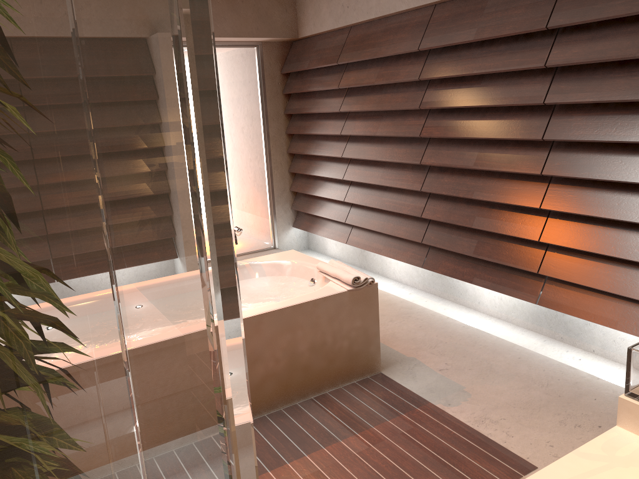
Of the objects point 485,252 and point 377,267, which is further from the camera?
point 377,267

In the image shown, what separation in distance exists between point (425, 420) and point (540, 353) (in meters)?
0.94

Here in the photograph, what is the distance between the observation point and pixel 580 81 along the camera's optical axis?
2801 mm

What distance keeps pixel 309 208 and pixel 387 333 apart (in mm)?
2177

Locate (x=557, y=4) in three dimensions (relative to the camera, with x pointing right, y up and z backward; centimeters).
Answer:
(122, 121, -284)

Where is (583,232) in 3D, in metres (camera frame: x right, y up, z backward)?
(1.39, 0.03, -2.93)

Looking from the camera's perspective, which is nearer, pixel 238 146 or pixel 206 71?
pixel 206 71

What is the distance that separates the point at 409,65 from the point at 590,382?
2.34 metres

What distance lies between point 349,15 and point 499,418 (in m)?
3.24

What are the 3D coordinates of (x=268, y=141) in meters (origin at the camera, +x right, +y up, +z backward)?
(-0.50, 0.95, -5.37)

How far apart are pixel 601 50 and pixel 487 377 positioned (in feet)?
5.56

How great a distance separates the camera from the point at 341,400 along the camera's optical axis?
2.68 metres

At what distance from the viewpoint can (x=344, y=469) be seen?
2.18m

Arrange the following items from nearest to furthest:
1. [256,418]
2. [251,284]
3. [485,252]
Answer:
[256,418]
[251,284]
[485,252]

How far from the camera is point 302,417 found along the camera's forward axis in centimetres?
256

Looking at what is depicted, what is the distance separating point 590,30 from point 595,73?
214 mm

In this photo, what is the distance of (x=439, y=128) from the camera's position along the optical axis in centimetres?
367

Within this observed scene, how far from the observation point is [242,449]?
370 millimetres

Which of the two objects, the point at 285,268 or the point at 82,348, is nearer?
the point at 82,348

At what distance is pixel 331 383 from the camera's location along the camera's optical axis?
9.14 feet

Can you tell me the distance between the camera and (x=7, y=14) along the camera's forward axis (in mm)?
260

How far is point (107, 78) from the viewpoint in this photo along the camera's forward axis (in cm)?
29

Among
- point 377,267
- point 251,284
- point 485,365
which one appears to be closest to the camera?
point 485,365
